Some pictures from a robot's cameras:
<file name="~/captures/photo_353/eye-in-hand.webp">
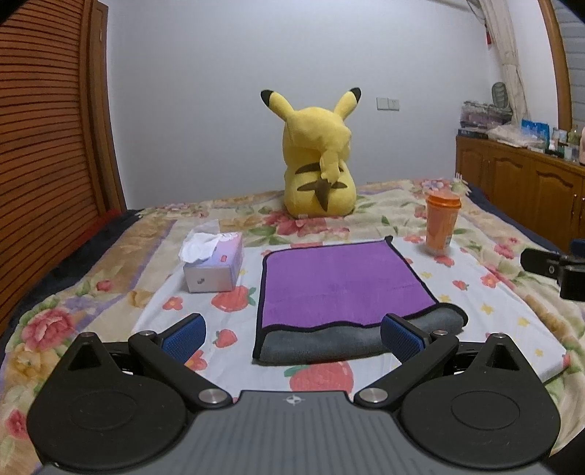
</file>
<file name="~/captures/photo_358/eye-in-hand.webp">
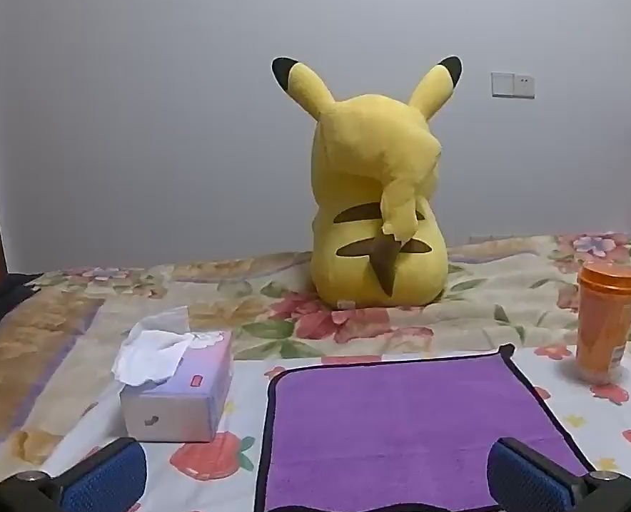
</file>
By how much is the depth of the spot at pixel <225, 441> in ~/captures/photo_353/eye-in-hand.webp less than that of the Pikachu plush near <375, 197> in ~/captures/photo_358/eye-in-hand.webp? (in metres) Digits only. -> 0.81
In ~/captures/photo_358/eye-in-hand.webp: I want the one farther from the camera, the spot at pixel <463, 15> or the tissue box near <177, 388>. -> spot at pixel <463, 15>
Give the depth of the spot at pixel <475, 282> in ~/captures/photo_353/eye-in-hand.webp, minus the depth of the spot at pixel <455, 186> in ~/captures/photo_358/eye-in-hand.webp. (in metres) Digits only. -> -1.43
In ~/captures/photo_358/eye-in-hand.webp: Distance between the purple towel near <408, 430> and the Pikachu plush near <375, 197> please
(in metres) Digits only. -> 0.45
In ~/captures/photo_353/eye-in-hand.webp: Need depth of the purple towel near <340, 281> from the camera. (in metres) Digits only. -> 0.49
